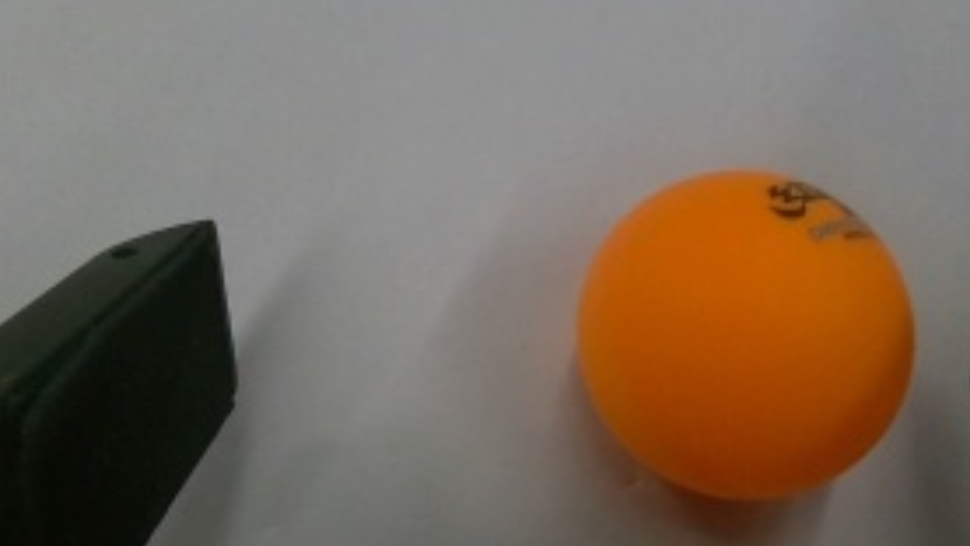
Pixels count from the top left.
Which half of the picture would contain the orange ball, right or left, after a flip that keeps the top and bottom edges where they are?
Left
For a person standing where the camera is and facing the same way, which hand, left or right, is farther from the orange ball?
Left
